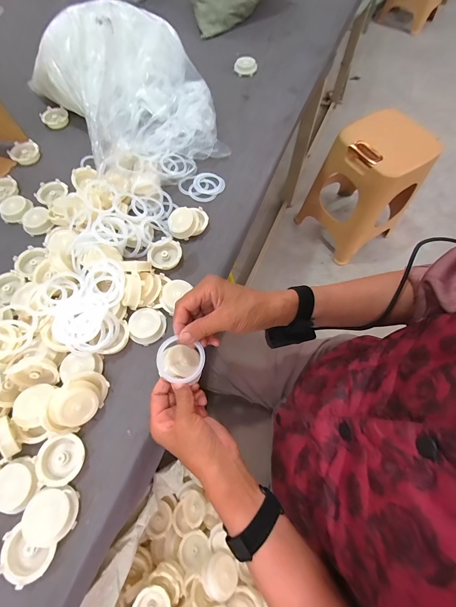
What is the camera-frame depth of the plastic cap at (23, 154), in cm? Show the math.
Opposite edges: (6, 152), (40, 152)
Actual size parallel to the image plane ≈ 7.2 cm
Size in the image = 40 - 6 = 34 px
Focal length ≈ 280 px
Distance from the camera = focal length · actual size / size in the image = 280 · 7.2 / 34 = 59.3 cm
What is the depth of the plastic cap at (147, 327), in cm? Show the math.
Opposite edges: (127, 326), (166, 326)
Actual size parallel to the image plane ≈ 6.0 cm
Size in the image = 166 - 127 = 39 px
Distance from the camera = focal length · actual size / size in the image = 280 · 6.0 / 39 = 43.1 cm
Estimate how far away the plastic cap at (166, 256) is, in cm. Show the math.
Opposite edges: (146, 254), (182, 254)
Actual size parallel to the image plane ≈ 6.1 cm
Size in the image = 182 - 146 = 36 px
Distance from the camera = focal length · actual size / size in the image = 280 · 6.1 / 36 = 47.4 cm
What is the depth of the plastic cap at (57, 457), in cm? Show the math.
Opposite edges: (60, 434), (60, 487)
Actual size parallel to the image plane ≈ 6.6 cm
Size in the image = 487 - 434 = 53 px
Distance from the camera = focal length · actual size / size in the image = 280 · 6.6 / 53 = 34.9 cm
